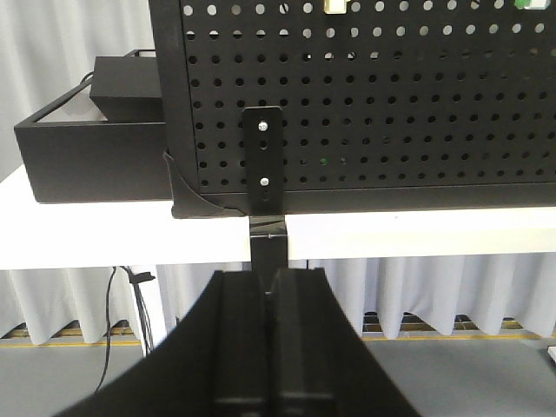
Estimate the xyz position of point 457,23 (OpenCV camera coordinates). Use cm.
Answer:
(13.0, -11.4, 29.5)

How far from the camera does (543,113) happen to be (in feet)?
1.07

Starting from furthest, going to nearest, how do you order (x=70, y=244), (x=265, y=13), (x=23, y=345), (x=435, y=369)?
(x=23, y=345) > (x=435, y=369) > (x=70, y=244) > (x=265, y=13)

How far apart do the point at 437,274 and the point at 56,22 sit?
1.22m

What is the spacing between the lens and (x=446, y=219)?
0.36m

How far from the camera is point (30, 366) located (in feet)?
4.23

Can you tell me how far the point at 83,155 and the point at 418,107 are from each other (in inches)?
10.82

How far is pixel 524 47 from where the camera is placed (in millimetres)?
304

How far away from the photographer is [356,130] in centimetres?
32.8

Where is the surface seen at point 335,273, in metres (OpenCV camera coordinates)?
(0.203, 0.247, 1.276)

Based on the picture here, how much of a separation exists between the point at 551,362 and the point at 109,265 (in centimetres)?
142.2

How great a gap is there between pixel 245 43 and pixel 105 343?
1.31 metres

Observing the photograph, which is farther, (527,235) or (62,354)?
(62,354)

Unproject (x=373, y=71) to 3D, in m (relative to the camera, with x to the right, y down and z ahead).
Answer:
(0.076, -0.085, 0.309)

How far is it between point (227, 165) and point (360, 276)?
99.8cm

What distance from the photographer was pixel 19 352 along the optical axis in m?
1.34

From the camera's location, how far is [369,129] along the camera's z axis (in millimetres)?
328

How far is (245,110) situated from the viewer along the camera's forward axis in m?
0.32

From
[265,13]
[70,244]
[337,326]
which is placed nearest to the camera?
[337,326]

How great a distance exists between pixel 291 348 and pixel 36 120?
369 millimetres

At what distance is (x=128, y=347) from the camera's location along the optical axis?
4.427 ft

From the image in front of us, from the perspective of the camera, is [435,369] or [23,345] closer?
[435,369]

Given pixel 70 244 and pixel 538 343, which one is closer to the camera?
pixel 70 244
